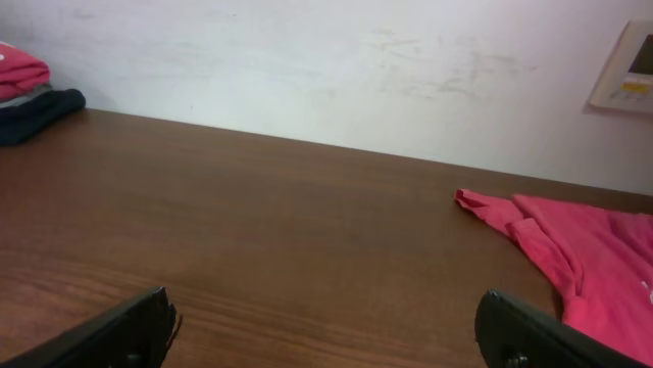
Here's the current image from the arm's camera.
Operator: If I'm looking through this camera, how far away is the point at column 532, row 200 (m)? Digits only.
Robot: 0.486
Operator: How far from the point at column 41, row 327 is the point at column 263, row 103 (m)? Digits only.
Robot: 0.453
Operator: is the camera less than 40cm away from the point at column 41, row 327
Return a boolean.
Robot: True
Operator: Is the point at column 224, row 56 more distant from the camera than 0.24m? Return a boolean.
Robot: True
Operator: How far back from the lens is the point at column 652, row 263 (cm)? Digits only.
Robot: 38.3
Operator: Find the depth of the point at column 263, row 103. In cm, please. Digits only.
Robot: 61.0
